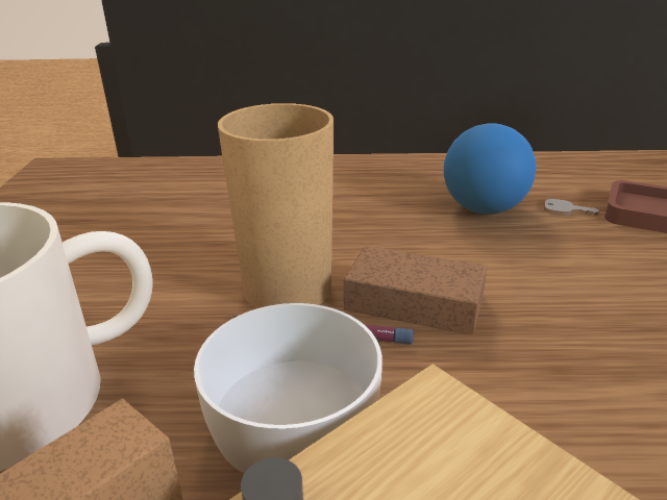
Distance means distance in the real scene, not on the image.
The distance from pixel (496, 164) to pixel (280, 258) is 17.6 centimetres.
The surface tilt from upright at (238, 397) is 90°.
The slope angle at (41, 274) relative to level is 90°.
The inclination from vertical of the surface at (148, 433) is 90°.
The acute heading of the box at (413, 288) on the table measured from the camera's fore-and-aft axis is 69°.
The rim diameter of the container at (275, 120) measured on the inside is 5.7 centimetres.
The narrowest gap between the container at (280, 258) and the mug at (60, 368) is 5.3 centimetres.
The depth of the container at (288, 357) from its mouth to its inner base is 3.3 centimetres.
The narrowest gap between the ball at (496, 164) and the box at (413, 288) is 8.5 centimetres.
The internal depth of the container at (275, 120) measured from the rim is 10.6 centimetres.
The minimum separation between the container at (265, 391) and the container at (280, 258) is 4.0 centimetres.
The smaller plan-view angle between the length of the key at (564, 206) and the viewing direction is 69°.
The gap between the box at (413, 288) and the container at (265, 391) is 4.8 centimetres.
